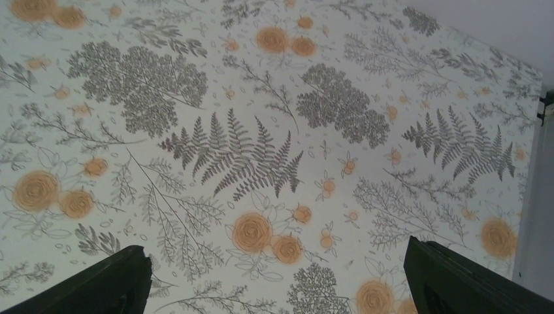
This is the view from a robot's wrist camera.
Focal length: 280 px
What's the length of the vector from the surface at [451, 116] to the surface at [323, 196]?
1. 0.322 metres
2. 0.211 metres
2

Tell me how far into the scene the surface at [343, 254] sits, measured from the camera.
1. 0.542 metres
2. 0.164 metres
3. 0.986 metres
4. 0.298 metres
4

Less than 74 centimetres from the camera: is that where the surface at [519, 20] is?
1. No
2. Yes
2

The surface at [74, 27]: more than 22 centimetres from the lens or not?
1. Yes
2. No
1

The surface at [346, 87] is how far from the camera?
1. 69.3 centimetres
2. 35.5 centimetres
2

